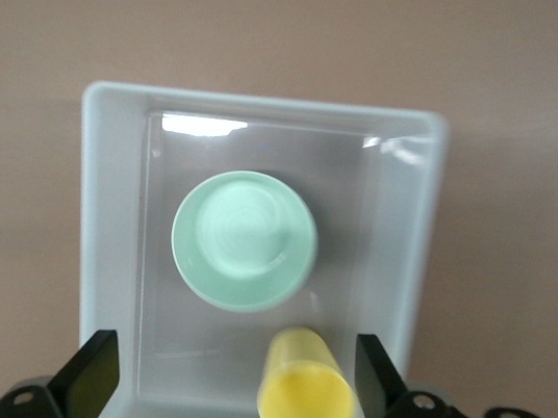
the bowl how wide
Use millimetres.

133

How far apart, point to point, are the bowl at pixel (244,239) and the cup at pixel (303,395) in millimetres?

149

